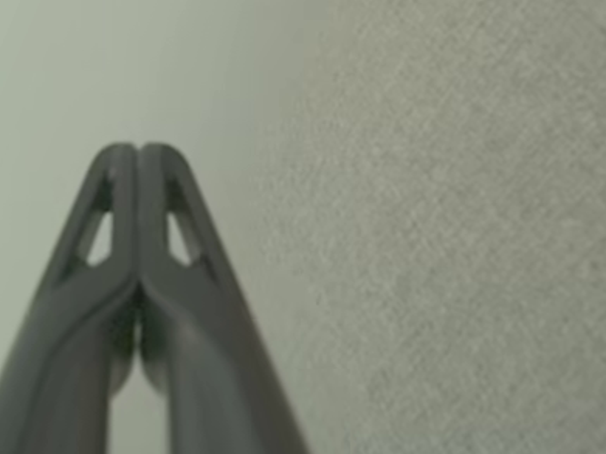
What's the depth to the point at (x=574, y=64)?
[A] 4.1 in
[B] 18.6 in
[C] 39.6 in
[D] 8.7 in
D
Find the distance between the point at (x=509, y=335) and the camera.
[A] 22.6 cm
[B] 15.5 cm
A
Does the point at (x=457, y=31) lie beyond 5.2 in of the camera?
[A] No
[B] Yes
B
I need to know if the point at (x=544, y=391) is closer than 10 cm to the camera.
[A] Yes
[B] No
B
